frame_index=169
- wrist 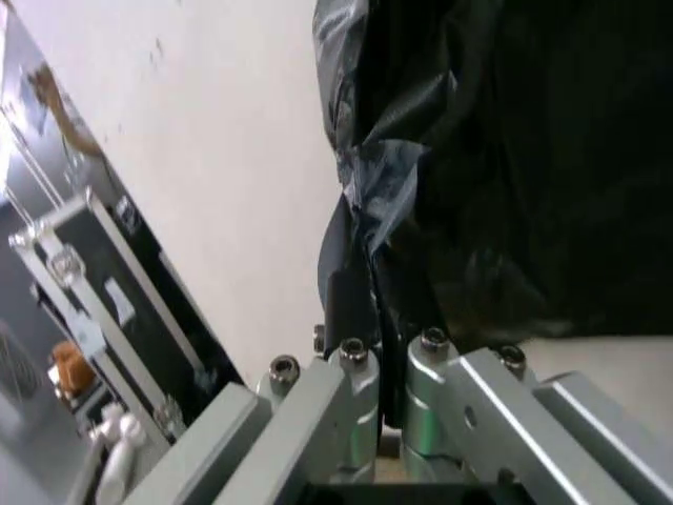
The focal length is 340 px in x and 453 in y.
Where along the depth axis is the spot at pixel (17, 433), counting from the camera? 132.0 cm
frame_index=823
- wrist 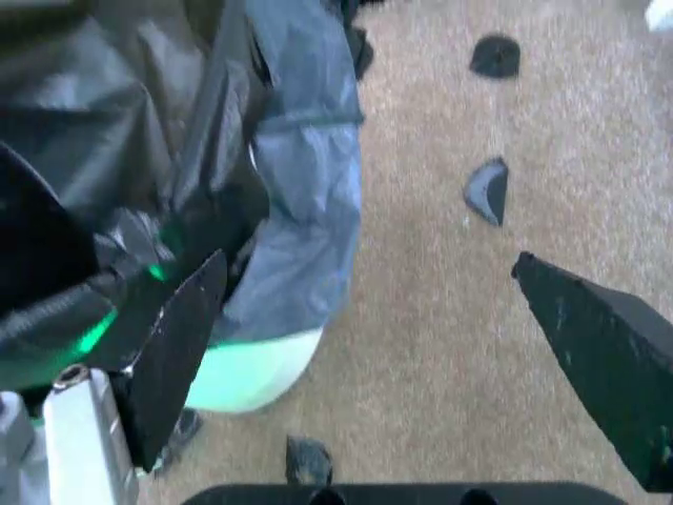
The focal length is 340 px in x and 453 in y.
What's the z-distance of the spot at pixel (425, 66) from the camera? 47.1 cm
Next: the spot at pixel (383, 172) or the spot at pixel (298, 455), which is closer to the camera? The spot at pixel (298, 455)
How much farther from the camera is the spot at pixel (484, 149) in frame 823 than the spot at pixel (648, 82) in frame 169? 18.0 cm
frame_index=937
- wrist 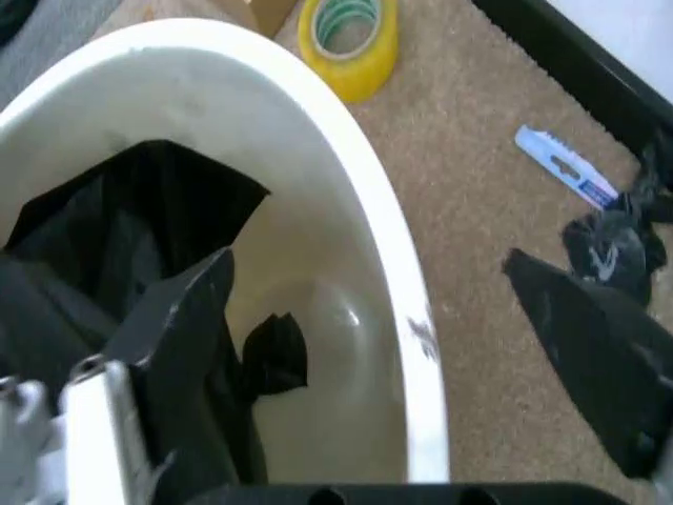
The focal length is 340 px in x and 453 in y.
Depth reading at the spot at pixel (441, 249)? 36.2 cm
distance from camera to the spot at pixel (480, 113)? 38.2 cm
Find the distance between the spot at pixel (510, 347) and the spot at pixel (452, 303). 6.0 cm
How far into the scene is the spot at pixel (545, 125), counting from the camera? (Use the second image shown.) 40.8 cm
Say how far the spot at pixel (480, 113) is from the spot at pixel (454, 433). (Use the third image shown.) 25.8 cm
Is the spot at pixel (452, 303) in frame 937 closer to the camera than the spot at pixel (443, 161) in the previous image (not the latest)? Yep
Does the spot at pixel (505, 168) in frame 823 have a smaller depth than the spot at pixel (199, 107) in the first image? Yep
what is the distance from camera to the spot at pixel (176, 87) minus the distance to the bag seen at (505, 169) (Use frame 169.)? 26.4 cm
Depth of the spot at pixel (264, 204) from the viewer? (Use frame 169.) 54.8 cm
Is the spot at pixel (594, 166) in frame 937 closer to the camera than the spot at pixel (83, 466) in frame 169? Yep
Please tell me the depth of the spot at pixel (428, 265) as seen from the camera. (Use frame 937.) 36.3 cm
